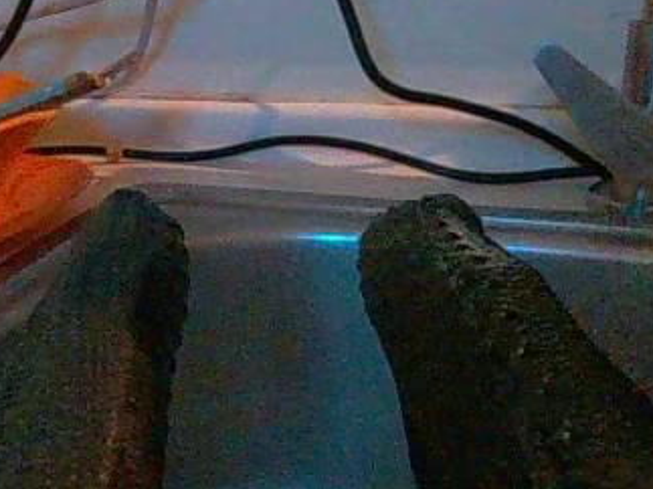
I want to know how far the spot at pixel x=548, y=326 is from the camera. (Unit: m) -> The spot at pixel x=548, y=326 sits about 0.075 m away.
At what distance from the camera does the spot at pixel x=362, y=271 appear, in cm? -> It's about 10.8 cm away.
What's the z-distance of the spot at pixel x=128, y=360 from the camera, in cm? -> It's roughly 6.9 cm from the lens.
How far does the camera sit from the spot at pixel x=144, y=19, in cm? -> It's 45.8 cm away.
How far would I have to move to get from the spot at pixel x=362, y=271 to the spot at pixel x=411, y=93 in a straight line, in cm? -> 28.8 cm
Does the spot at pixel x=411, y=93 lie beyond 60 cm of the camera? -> No
